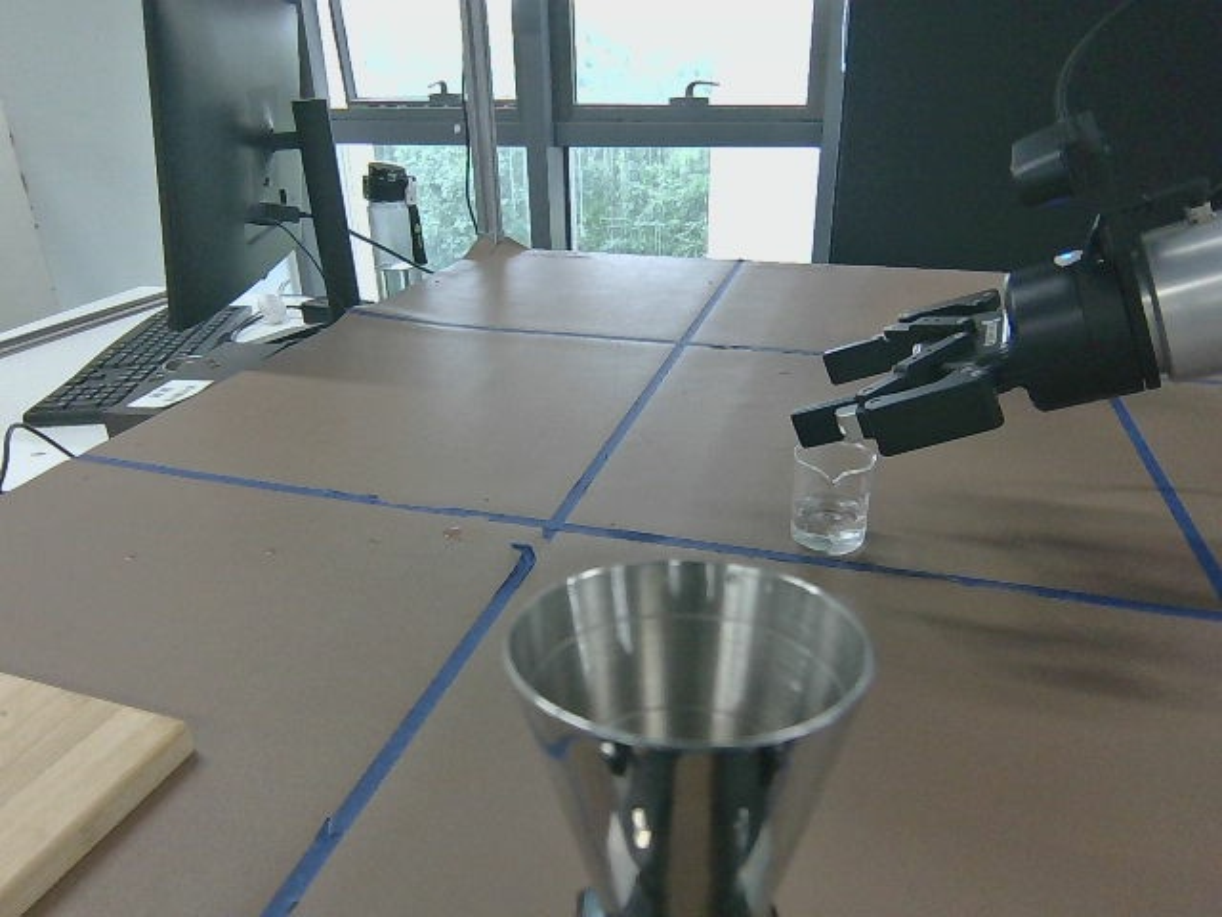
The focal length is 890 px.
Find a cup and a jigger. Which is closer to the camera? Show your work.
Cup: at (833, 472), depth ≈ 54.5 cm
Jigger: at (673, 788), depth ≈ 16.2 cm
Depths: 16.2 < 54.5
Closer to the camera: jigger
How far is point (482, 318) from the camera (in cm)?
102.9
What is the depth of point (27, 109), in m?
1.913
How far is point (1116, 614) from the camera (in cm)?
48.9
